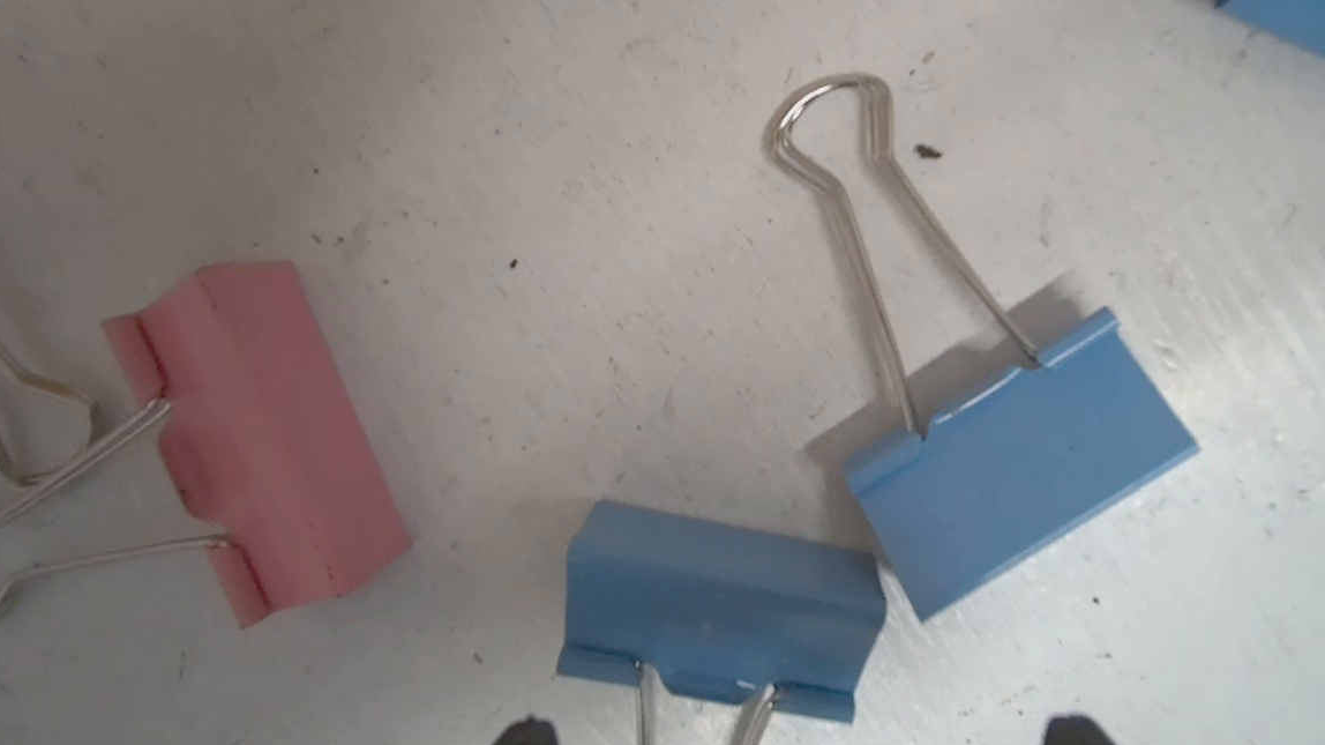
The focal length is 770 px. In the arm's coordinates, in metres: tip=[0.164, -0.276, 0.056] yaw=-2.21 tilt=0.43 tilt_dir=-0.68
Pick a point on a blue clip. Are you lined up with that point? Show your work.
Blue clip: at (723, 610)
Where the gripper would land: (762, 629)
Error right in the picture ≈ -0.006 m
Error up in the picture ≈ 0.003 m
Picture right, in the arm's axes = (cos(yaw), sin(yaw)) = (cos(-2.21), sin(-2.21)) = (-0.597, -0.803)
Picture up, in the arm's axes = (-sin(yaw), cos(yaw)) = (0.803, -0.597)
Move = error right × picture right + error up × picture up = -0.006 × (-0.597, -0.803) + 0.003 × (0.803, -0.597) = (0.006, 0.003) m
Target = tip + move = (0.164, -0.276) + (0.006, 0.003) = (0.170, -0.273) m
Distance to move = √(0.006² + 0.003²) = 0.007 m
Lined up (within 0.02 m)? 0.007 < 0.02, so yes
